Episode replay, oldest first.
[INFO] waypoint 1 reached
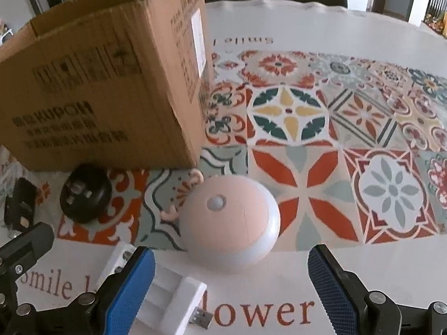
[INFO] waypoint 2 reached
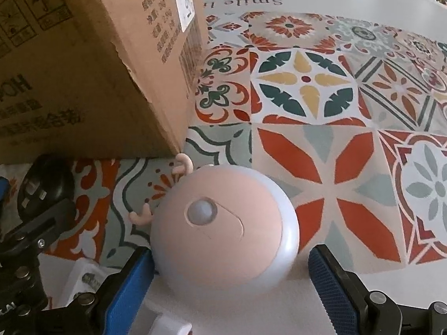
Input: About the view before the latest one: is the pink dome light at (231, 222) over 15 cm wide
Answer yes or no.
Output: No
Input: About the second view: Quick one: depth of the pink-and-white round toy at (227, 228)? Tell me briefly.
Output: Roughly 9.7 cm.
